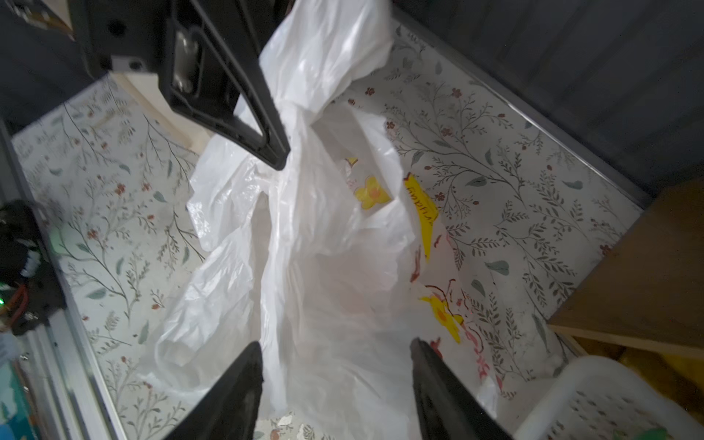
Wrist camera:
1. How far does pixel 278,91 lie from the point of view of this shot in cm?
11.8 centimetres
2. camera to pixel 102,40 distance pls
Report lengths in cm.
11.3 centimetres
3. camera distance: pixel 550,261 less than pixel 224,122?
nope
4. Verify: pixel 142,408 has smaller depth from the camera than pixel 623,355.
nope
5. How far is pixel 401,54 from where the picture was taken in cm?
45.3 centimetres
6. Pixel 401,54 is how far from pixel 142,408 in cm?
64.3 centimetres
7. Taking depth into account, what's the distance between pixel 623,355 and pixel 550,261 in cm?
10.9 centimetres
